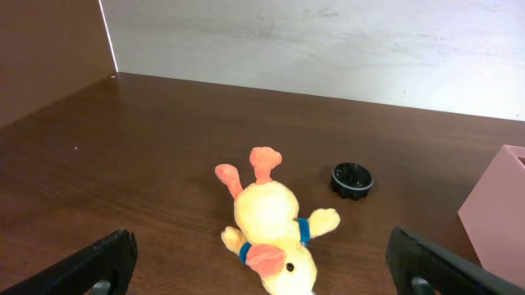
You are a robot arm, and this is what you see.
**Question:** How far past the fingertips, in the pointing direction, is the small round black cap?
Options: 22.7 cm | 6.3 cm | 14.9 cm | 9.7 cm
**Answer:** 22.7 cm

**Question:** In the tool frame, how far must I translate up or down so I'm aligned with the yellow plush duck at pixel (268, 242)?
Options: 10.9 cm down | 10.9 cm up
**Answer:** 10.9 cm down

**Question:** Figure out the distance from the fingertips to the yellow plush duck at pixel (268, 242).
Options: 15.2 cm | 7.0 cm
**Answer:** 15.2 cm

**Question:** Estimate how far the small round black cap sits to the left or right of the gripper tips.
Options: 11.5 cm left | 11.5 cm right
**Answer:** 11.5 cm right

